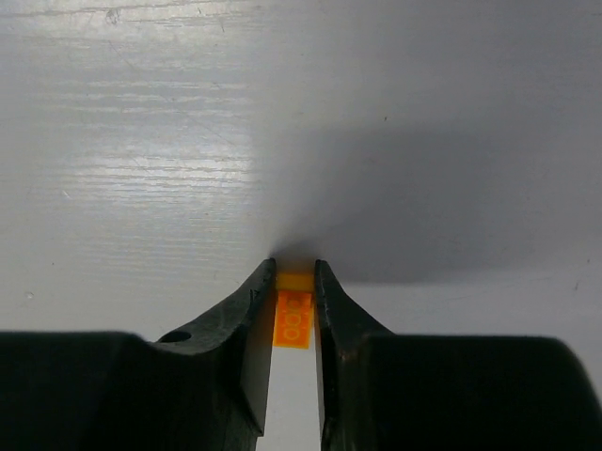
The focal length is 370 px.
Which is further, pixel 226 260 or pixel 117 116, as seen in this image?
pixel 226 260

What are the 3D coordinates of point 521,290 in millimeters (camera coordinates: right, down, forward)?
(89, 28, 153)

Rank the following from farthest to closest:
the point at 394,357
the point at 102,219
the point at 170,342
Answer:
the point at 102,219, the point at 170,342, the point at 394,357

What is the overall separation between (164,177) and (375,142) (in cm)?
7.5

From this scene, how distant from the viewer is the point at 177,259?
0.15m

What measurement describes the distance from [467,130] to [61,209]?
0.15m

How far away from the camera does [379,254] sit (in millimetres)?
145

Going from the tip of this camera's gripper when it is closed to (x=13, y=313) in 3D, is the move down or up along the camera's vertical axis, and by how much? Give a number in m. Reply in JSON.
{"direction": "down", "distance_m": 0.022}

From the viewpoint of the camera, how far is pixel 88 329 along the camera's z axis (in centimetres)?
16.7

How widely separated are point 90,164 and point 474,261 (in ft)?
0.49

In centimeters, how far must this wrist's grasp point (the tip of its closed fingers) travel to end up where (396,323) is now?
5.3

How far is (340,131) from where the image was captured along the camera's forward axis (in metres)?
0.12

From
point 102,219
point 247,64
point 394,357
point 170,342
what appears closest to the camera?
point 394,357

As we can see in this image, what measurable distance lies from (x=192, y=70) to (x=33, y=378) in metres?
0.10

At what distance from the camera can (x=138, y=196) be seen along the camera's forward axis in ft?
0.44

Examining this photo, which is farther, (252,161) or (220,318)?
(252,161)

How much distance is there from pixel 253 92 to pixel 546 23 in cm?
8.9

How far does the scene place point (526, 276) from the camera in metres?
0.15

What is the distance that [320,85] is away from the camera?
0.379ft

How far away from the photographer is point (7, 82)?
116mm

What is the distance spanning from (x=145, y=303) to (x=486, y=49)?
0.16m

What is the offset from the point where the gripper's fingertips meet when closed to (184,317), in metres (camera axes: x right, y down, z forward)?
(-0.049, 0.023, 0.013)

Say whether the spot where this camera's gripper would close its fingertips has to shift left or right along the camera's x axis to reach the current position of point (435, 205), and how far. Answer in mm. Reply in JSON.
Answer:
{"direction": "right", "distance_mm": 52}

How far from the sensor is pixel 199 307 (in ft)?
0.52

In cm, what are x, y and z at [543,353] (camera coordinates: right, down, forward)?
(2.1, 1.2, 3.3)

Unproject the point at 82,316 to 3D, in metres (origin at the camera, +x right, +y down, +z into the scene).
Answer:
(-0.101, 0.041, 0.163)
